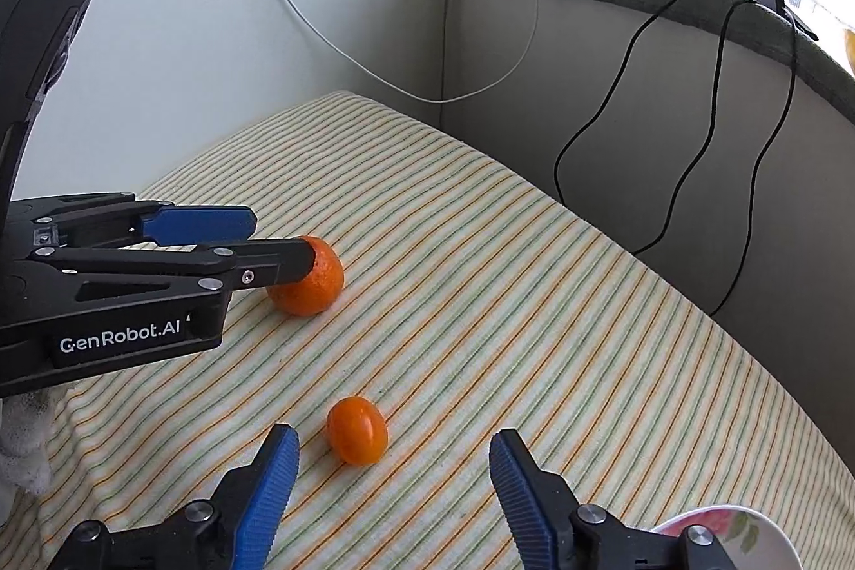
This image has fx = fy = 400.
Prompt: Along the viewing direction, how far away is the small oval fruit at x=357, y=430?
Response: It's 14.7 centimeters away.

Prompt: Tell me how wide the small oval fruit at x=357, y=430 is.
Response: It's about 2.5 centimeters across.

